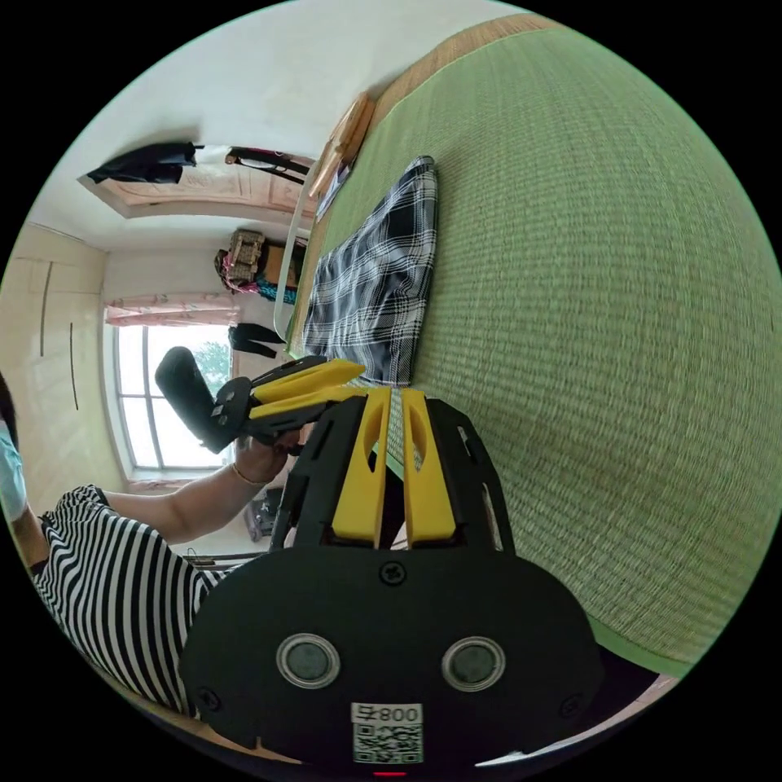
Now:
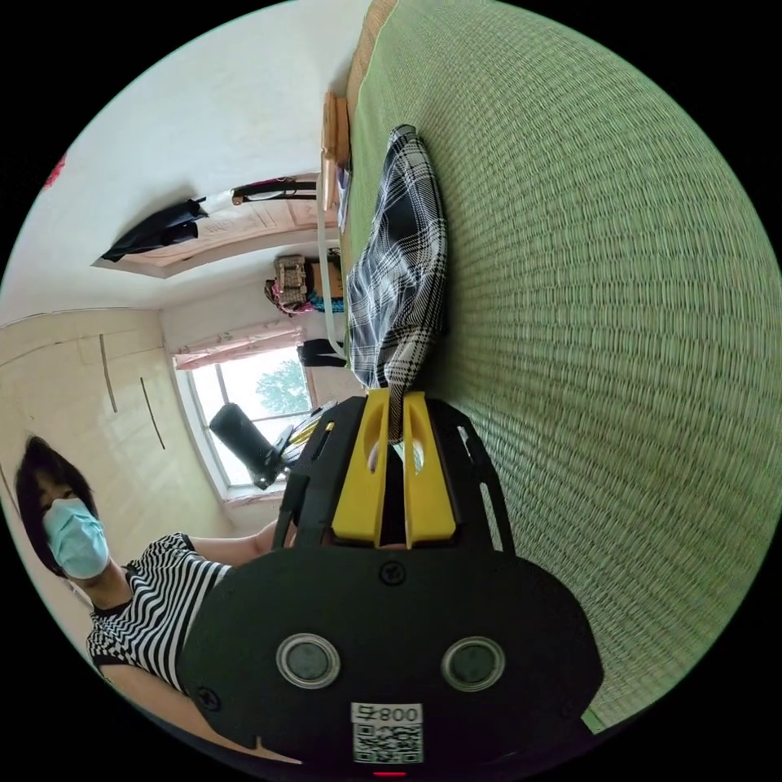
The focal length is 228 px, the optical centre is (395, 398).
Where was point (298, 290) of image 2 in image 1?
[249, 268]
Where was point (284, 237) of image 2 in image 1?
[253, 211]
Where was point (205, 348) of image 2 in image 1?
[139, 306]
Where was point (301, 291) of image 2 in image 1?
[252, 269]
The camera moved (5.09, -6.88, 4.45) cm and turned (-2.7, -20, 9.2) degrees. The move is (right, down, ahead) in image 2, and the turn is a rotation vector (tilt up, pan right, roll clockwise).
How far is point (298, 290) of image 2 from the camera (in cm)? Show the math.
Match in image 1: (249, 268)
Lens distortion: too large to triangulate
Depth ~ 209.5 cm
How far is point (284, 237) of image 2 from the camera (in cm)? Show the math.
Match in image 1: (253, 211)
Lens distortion: too large to triangulate
Depth ~ 167.7 cm
